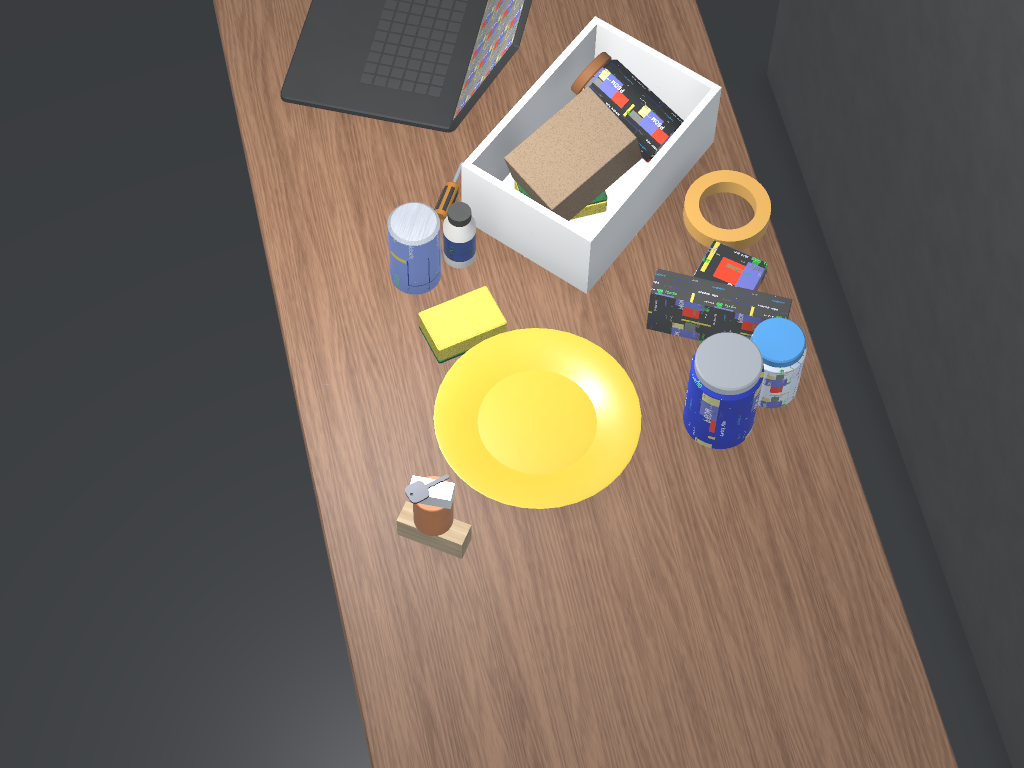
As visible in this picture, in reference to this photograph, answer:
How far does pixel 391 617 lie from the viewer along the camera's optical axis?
2.733m

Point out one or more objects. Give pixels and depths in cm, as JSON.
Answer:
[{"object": "bottle", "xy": [459, 236], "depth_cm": 292.3}, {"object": "screwdriver", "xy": [448, 196], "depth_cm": 301.6}]

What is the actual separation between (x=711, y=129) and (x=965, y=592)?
0.887 m

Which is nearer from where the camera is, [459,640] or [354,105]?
[459,640]

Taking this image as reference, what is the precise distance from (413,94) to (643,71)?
1.031ft

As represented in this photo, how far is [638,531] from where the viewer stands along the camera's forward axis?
110.04 inches

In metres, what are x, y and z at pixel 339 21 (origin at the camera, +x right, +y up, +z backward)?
(-0.238, 0.501, -3.172)

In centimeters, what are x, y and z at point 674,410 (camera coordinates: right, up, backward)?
(20.4, -3.3, -288.1)

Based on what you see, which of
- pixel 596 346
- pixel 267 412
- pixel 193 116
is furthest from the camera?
pixel 193 116

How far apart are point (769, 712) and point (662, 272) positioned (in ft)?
1.877

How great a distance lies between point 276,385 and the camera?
372.4 cm

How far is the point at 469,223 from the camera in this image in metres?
2.919

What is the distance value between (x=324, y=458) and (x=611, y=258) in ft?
1.516

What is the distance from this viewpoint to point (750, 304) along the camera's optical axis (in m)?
2.860

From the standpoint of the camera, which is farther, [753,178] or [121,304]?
[121,304]

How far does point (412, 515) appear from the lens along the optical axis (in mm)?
2760

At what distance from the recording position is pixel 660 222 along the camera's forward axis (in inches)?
119.10

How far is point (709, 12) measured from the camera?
412.8cm
